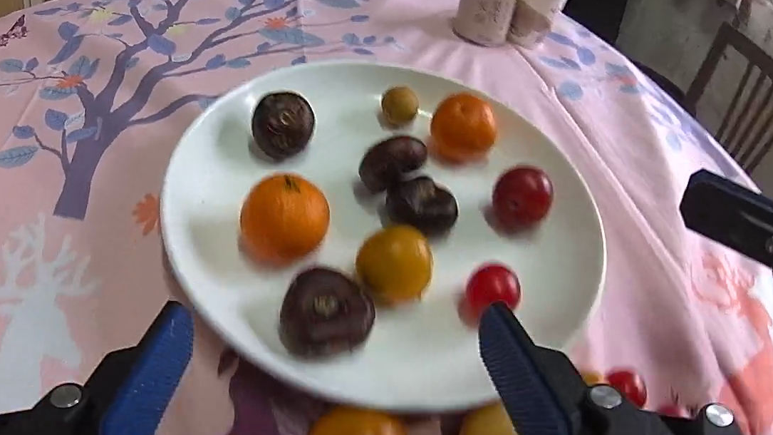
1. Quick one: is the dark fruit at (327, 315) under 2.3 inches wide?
Yes.
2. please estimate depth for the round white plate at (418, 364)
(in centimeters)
Roughly 19.1 centimeters.
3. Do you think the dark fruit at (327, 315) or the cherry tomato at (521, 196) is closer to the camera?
The dark fruit.
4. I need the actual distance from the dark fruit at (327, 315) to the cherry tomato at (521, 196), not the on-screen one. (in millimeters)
Roughly 137 millimeters.
